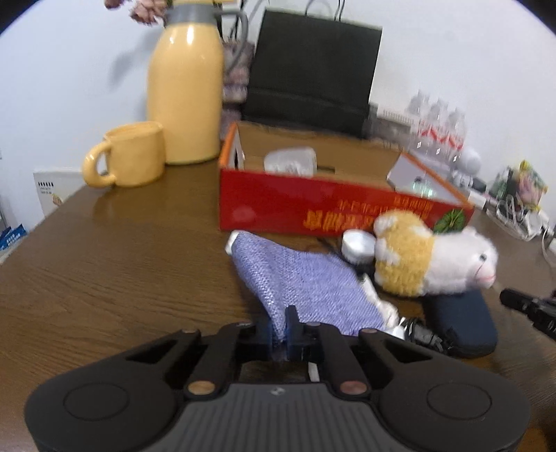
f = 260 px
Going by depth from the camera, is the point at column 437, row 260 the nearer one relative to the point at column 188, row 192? Yes
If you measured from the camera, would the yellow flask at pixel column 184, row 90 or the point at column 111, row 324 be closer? The point at column 111, row 324
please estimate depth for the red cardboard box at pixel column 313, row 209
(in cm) 25.5 cm
